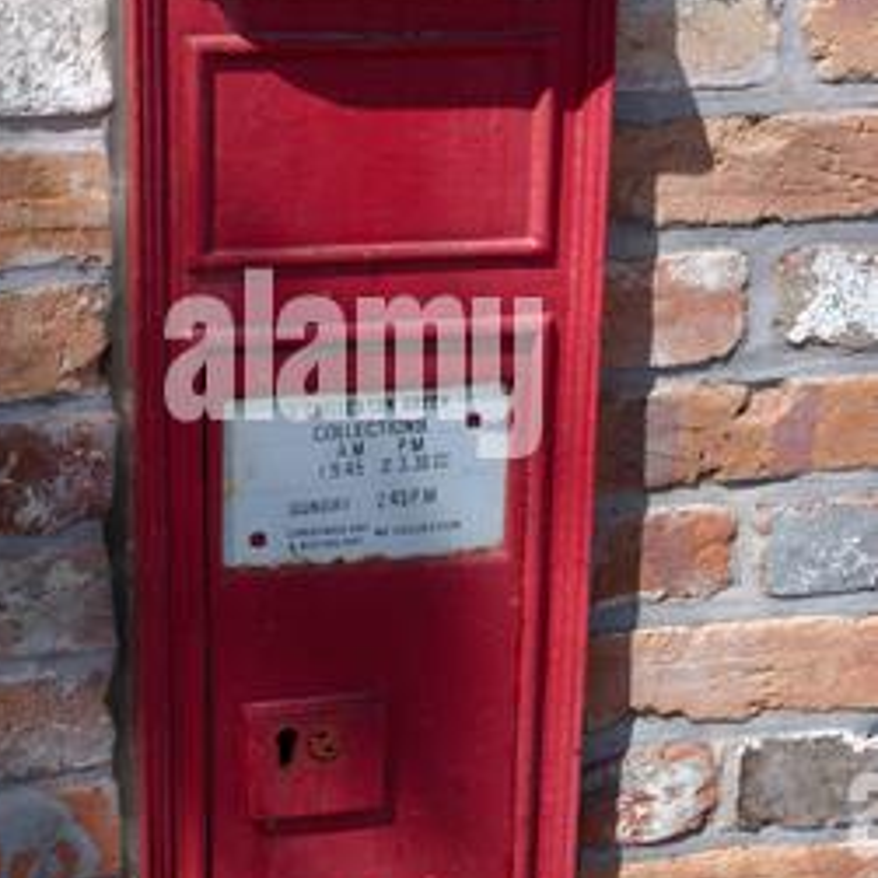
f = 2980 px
Width of the lock plate please. 0.07 metres
Depth reading at the lock plate? 1.64 metres
Give the depth of the cast iron post box at (355,183) relative to the camera. 1.56 metres
